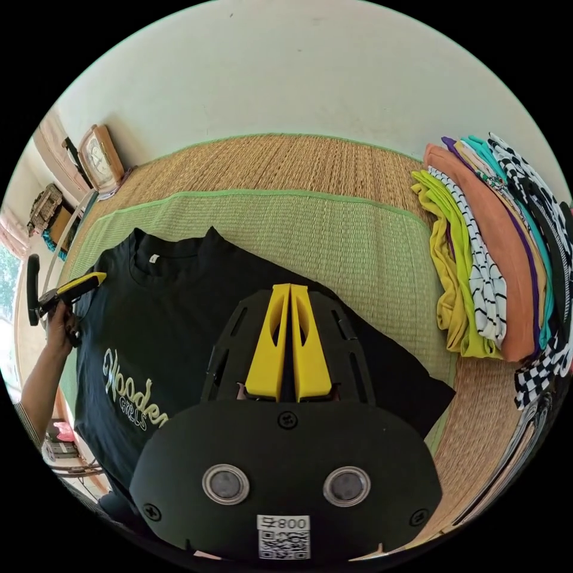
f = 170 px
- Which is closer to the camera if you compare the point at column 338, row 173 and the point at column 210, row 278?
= point at column 210, row 278
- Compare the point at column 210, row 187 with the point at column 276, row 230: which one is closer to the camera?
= point at column 276, row 230
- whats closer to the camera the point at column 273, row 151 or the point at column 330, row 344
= point at column 330, row 344
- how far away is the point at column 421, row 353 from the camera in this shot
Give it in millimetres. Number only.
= 147
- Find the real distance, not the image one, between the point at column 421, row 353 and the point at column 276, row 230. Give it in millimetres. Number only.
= 235
